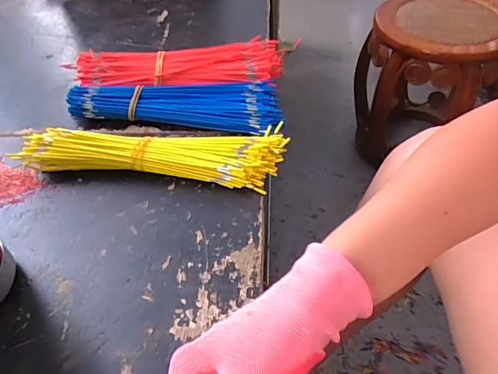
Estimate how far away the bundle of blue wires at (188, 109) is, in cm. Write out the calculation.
Endpoints: (67, 107), (280, 107)
True size ≈ 24.7 cm
Apparent size = 280 - 67 = 213 px
Focal length ≈ 430 px
Depth = focal length * true size / apparent size = 430 * 24.7 / 213 = 49.9 cm
